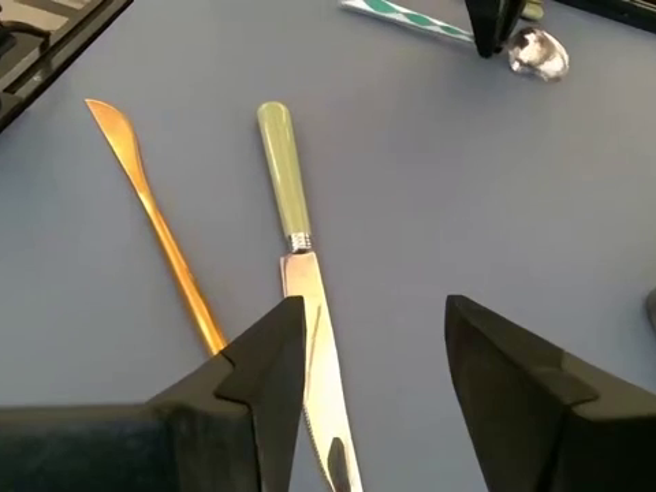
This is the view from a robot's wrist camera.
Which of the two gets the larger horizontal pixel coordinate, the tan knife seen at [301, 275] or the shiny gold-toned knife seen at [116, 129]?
the tan knife

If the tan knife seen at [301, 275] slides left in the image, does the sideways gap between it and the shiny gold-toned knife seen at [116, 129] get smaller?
yes

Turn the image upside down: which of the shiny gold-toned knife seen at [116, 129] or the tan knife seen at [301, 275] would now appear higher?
the tan knife

